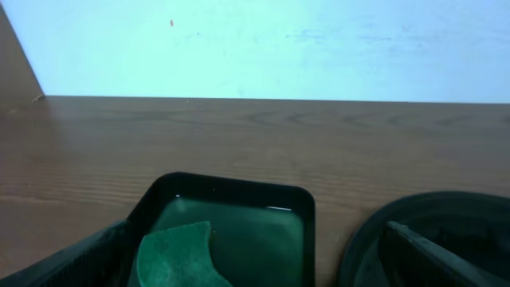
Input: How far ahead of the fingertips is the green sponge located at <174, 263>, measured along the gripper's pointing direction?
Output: Around 84 millimeters to go.
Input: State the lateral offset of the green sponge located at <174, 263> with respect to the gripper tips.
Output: 71 millimeters left or so.
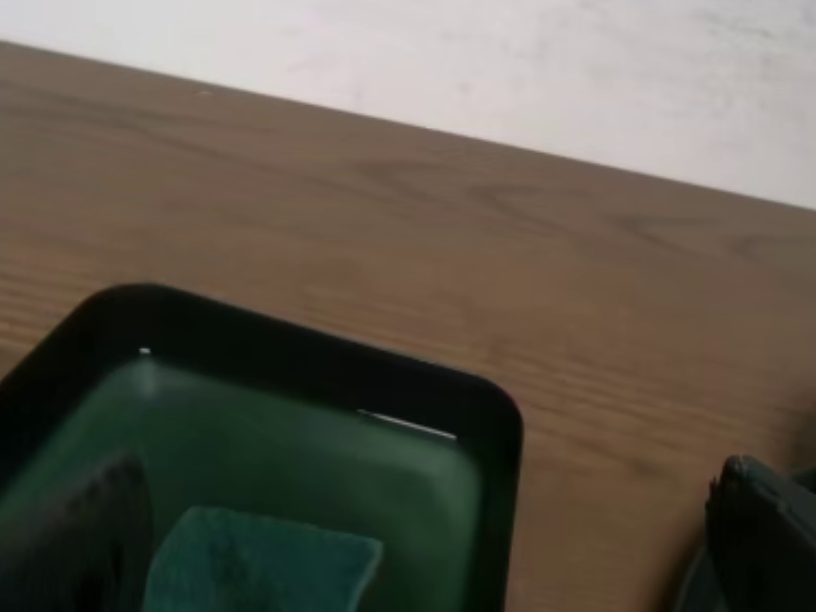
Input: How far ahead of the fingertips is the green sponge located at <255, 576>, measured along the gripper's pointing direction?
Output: Around 92 millimeters to go.
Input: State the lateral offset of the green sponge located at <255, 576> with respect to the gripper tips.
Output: 59 millimeters left or so.
